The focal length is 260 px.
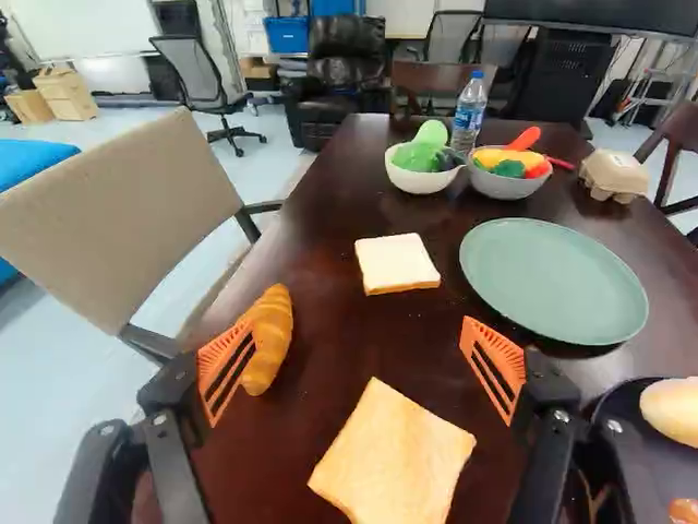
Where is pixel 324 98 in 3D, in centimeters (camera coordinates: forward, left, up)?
(230.6, 30.5, 153.8)

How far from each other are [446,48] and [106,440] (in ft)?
10.945

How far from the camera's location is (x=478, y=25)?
2.451 meters

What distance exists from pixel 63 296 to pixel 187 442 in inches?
21.53

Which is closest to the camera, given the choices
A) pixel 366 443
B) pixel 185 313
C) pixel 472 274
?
pixel 366 443

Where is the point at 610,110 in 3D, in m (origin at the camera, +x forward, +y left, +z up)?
(3.068, -3.067, 1.961)

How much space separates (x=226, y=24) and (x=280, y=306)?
4.605 m

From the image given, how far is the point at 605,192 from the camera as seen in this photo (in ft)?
1.766

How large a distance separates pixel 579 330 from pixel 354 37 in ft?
9.604

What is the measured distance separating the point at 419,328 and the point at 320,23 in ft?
9.753

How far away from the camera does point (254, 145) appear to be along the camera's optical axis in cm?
274.5

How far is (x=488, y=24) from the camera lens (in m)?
2.492

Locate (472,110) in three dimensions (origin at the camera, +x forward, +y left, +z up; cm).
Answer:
(58.2, -25.6, 36.2)

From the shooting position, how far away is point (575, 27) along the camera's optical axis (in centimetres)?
214.8

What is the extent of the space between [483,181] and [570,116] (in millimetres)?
3017

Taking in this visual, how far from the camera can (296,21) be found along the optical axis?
2624mm

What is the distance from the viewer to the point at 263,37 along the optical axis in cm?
277.4

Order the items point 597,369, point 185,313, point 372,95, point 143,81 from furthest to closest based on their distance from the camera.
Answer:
point 143,81 > point 372,95 > point 185,313 > point 597,369

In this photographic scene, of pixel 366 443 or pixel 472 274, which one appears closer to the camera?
pixel 366 443

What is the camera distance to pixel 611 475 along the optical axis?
0.086 m

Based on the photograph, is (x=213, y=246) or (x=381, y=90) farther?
(x=381, y=90)

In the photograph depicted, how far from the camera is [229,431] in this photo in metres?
0.259

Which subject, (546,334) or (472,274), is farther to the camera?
(472,274)
